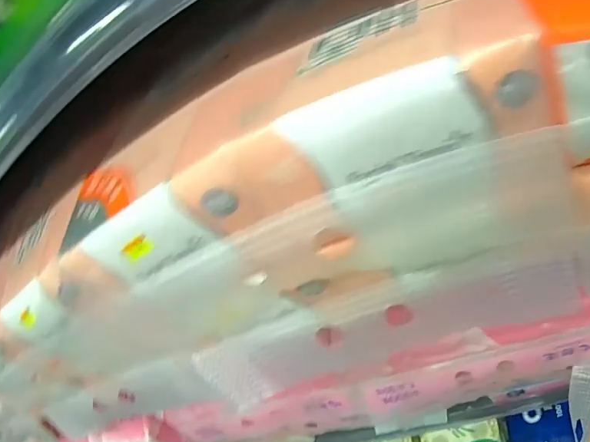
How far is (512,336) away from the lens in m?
0.397

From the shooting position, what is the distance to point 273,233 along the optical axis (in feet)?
0.764

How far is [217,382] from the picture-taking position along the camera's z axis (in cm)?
34.7

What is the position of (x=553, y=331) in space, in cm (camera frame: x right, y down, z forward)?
(24.2, 10.1, 38.6)

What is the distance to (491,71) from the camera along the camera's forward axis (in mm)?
161

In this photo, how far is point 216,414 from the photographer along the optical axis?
0.547 metres

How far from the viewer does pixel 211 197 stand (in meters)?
0.218

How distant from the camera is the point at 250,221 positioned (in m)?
0.229

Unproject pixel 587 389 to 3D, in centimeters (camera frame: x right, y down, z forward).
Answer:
(31.4, 18.0, 41.7)

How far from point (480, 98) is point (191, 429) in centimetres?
56.5

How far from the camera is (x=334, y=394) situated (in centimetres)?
48.4

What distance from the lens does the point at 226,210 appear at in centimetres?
22.4

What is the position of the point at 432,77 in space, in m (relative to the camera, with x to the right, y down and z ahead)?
(0.047, -0.055, 0.167)
